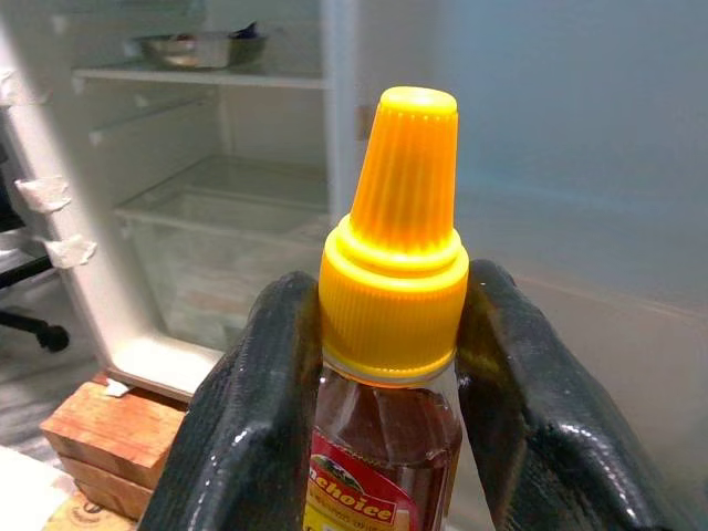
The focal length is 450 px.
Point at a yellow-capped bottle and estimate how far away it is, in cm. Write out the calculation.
Location: (387, 436)
Endpoints: (321, 306), (459, 315)
Size in the image = sqrt((459 - 321)**2 + (315 - 306)**2) = 138 px
True size ~ 2.5 cm
Depth = focal length * true size / size in the image = 450 * 2.5 / 138 = 8.2 cm
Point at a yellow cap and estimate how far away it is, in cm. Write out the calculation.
Location: (394, 257)
Endpoints: (378, 381), (420, 88)
Size in the image = sqrt((420 - 378)**2 + (381 - 88)**2) = 296 px
True size ~ 5.0 cm
Depth = focal length * true size / size in the image = 450 * 5.0 / 296 = 7.6 cm
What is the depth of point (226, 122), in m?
0.79
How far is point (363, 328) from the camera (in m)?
0.08
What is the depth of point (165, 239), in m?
0.61
